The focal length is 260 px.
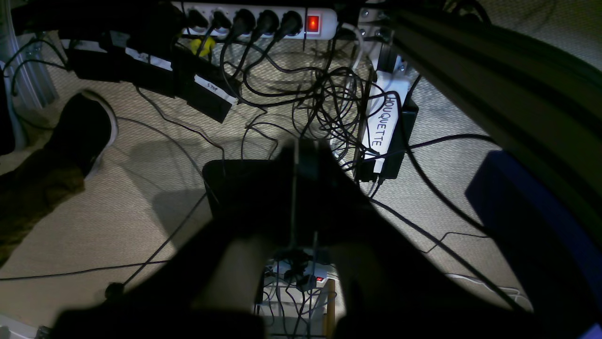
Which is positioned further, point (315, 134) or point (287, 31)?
point (315, 134)

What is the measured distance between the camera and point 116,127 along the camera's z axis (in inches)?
27.77

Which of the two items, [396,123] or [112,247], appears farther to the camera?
[112,247]

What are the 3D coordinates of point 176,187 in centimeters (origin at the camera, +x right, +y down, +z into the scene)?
(-41.0, 4.9, 80.4)

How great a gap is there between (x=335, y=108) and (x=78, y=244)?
111.2cm

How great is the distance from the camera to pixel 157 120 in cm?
68.9

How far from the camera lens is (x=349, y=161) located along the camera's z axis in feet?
2.14

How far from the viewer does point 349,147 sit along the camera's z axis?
632 mm

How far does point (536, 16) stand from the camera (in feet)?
1.83

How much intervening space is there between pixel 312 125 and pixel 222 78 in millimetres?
235

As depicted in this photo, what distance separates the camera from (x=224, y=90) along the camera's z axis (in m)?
0.56

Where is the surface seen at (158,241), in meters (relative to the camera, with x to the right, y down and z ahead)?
(-0.546, 0.258, 0.943)

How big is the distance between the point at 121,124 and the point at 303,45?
21.47 inches

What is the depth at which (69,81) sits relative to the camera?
64.7 centimetres

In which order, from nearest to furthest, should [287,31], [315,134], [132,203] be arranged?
[287,31] < [315,134] < [132,203]

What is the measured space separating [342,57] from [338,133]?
0.17 metres

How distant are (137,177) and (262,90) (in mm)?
504

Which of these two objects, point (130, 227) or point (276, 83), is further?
point (130, 227)

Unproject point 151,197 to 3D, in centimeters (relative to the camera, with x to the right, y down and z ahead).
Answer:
(-50.4, 8.2, 83.2)

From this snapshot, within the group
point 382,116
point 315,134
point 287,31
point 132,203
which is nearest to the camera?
point 287,31

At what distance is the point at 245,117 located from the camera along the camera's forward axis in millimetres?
670

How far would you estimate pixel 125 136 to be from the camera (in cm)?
72.1

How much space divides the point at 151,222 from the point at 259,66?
2.212 feet
